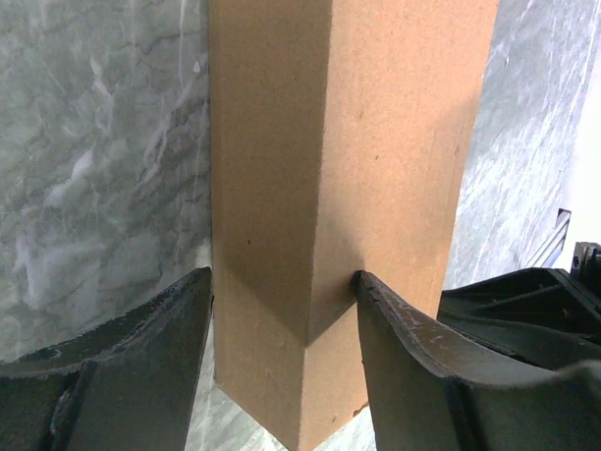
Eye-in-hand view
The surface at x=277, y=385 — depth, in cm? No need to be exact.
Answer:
Close to 15cm.
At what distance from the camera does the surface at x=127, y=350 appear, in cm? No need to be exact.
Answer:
8cm or so.
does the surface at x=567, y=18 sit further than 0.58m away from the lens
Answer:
No
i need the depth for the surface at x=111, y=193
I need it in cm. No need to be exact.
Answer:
I'd say 13cm.
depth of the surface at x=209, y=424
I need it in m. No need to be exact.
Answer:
Around 0.19m.
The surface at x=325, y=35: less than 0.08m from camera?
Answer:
No
